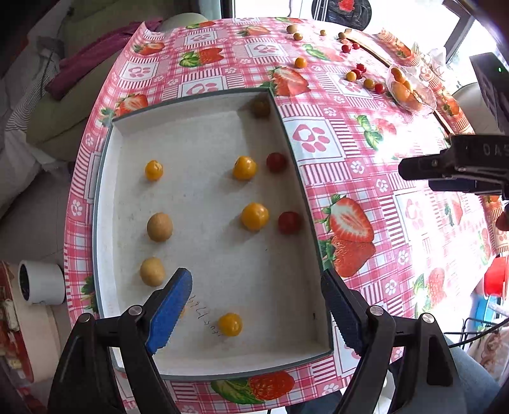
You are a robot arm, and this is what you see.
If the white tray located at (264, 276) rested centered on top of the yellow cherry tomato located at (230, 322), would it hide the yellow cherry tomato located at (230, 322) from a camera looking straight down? yes
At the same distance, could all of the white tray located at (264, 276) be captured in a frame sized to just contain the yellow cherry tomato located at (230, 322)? no
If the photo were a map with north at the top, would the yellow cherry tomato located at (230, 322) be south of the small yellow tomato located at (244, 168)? yes
